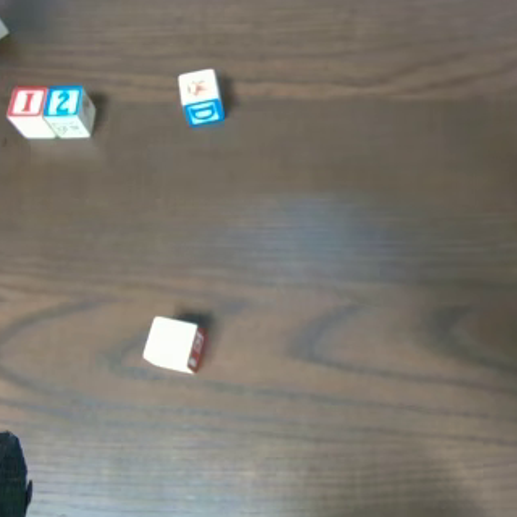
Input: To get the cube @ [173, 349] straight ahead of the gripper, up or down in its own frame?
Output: down
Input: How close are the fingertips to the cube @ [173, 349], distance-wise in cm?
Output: 26.6
